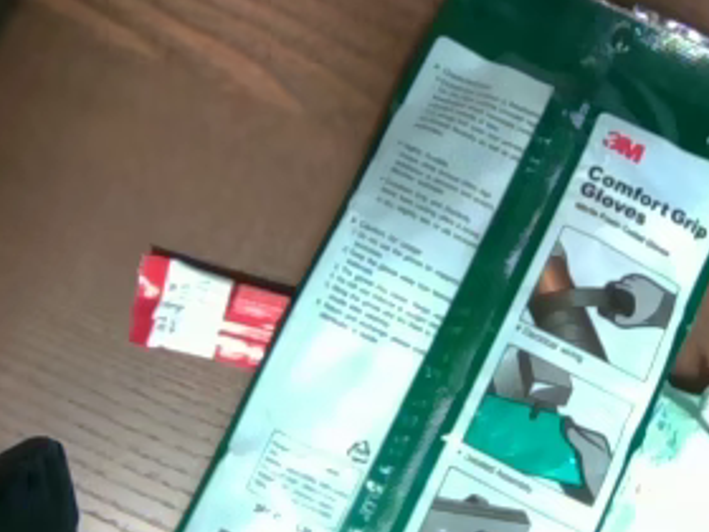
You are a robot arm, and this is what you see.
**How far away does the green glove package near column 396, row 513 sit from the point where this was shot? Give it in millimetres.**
roughly 284 millimetres

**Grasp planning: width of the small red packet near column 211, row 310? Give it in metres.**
roughly 0.032 metres

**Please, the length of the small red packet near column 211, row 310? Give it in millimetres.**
roughly 53 millimetres

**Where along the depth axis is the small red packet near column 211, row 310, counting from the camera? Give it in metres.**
roughly 0.304 metres

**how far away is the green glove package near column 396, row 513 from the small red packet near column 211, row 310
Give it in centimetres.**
roughly 9.9 centimetres

